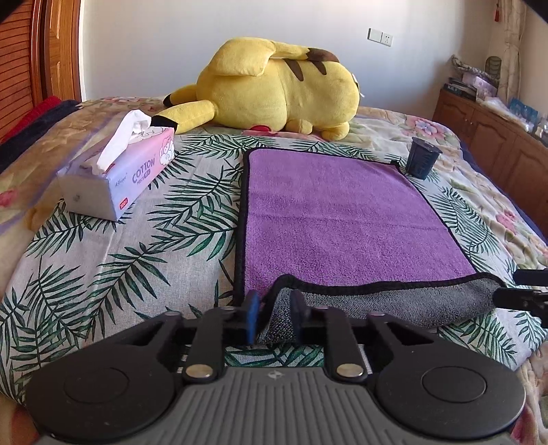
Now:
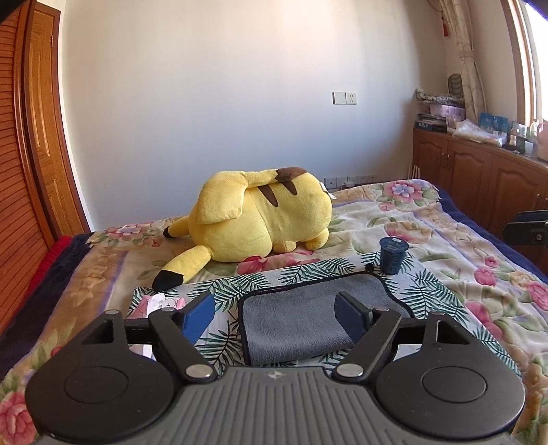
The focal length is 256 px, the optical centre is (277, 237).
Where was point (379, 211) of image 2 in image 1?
[401, 134]
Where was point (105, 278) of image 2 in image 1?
[86, 129]
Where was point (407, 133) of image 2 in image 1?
[434, 91]
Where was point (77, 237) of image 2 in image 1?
[68, 101]
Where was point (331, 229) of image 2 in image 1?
[350, 130]
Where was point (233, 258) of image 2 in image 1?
[240, 122]
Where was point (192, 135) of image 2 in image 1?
[214, 34]
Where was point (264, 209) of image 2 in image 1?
[287, 80]
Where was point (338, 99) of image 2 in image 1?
[374, 36]
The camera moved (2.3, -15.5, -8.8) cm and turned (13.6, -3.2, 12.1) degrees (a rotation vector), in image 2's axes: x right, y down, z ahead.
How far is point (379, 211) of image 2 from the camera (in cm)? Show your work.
In image 1: (401, 134)
Lens distortion: too large to triangulate
Estimated depth ≈ 86.1 cm
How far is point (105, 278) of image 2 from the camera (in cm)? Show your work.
In image 1: (86, 129)
Lens distortion: too large to triangulate
Estimated depth ≈ 56.8 cm
